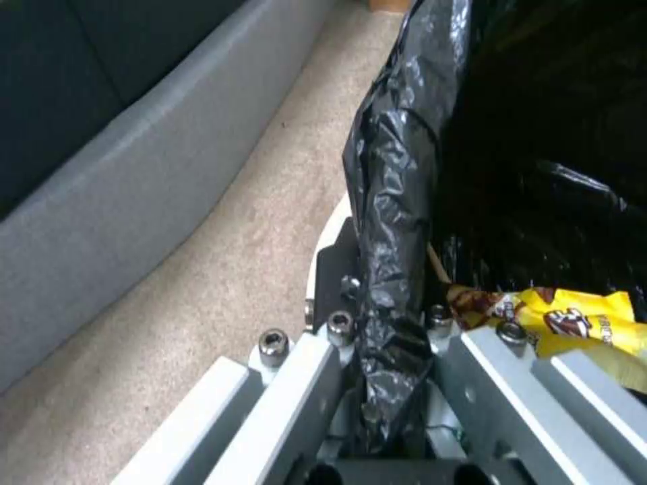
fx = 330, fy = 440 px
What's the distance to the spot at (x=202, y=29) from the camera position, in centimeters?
Around 50.8 cm.
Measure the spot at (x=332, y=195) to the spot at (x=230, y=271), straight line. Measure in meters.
Around 0.190 m.
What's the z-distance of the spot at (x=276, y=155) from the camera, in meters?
Around 0.631 m.
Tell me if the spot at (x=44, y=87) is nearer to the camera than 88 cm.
Yes.
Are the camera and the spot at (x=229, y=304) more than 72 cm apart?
No.
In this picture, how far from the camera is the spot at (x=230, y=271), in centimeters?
Around 50.7 cm.
